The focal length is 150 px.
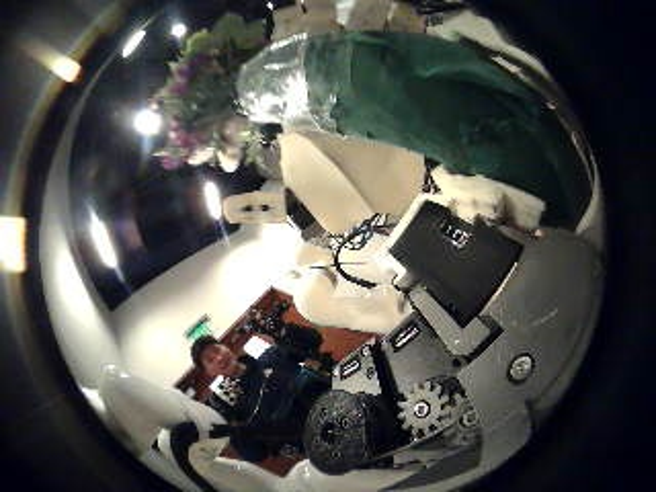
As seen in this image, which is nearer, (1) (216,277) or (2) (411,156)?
(2) (411,156)

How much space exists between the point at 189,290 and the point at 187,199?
4.778ft

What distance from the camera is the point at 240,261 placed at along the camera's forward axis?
212.3 centimetres

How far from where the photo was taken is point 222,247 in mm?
2399

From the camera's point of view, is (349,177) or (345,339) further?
(345,339)

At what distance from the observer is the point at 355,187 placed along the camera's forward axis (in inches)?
3.94

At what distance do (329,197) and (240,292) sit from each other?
6.368ft

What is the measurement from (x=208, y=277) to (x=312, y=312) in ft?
6.88

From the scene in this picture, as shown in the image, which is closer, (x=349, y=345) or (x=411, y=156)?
(x=411, y=156)

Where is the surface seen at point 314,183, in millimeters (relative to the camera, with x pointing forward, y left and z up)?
(103, 6, 40)

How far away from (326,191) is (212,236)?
3.26 m

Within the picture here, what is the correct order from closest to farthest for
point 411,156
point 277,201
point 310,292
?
point 411,156, point 277,201, point 310,292

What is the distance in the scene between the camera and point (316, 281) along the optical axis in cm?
41.5

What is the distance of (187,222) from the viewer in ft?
6.75

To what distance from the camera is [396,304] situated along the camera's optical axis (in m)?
0.36

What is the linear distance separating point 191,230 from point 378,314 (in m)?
3.05

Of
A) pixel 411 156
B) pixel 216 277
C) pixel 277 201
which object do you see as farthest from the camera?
pixel 216 277

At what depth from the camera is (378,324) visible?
0.36 m

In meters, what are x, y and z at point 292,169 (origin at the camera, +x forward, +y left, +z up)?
(0.101, 0.022, 0.051)

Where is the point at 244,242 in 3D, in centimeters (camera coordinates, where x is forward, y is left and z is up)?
(252.3, 137.9, -1.5)

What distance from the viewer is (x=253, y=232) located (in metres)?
2.82

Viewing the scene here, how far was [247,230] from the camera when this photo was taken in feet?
9.43

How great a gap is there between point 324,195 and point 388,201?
0.04 meters
